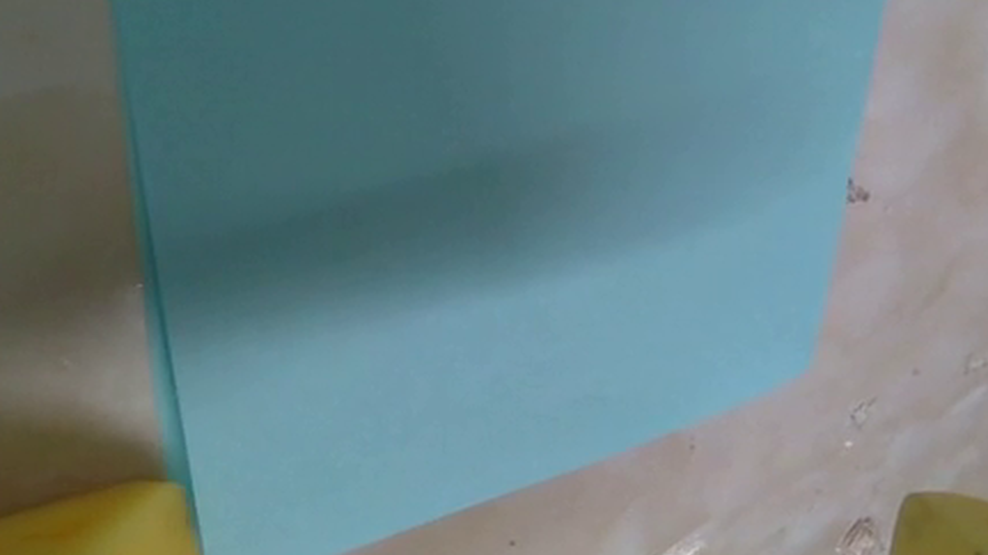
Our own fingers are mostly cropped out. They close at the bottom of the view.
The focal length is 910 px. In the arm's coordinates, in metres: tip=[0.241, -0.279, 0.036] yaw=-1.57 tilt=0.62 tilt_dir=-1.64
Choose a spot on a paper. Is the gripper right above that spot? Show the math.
Paper: pixel (507, 58)
Going straight down, the gripper lands at: (437, 410)
Gap right in the image ≈ 0.011 m
Gap up in the image ≈ 0.043 m
Image right, in the arm's axes = (cos(yaw), sin(yaw)) = (cos(-1.57), sin(-1.57)) = (0.001, -1.000)
Image up, in the arm's axes = (-sin(yaw), cos(yaw)) = (1.000, 0.001)
Move = gap right × image right + gap up × image up = 0.011 × (0.001, -1.000) + 0.043 × (1.000, 0.001) = (0.043, -0.011) m
Target = tip + move = (0.241, -0.279) + (0.043, -0.011) = (0.284, -0.290) m
Distance to move = √(0.043² + (-0.011)²) = 0.044 m
Lined up (within 0.02 m)? 0.044 ≥ 0.02, so no
